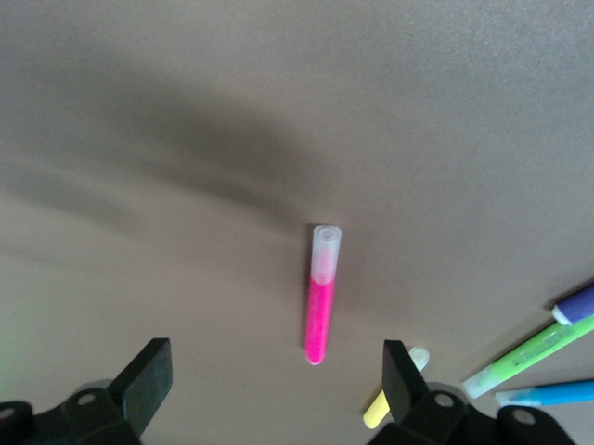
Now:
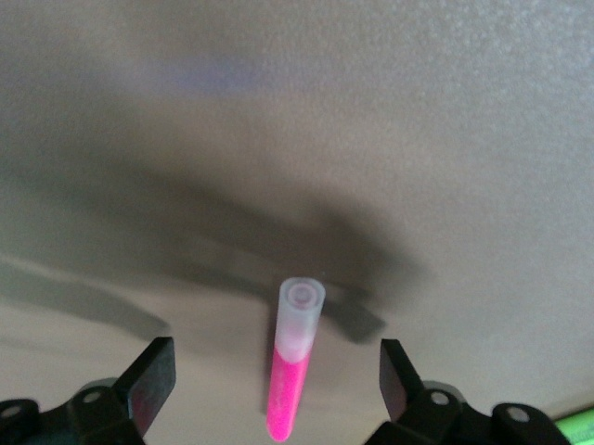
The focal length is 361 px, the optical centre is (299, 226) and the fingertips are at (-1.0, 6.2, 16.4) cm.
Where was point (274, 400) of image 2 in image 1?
[310, 323]
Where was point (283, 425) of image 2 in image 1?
[318, 347]
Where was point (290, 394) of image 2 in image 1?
[322, 316]
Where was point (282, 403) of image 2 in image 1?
[317, 325]
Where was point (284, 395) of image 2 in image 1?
[318, 316]
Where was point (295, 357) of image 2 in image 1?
[325, 280]
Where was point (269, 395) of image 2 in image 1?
[306, 320]
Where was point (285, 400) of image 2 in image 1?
[319, 321]
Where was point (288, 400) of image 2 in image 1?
[321, 322]
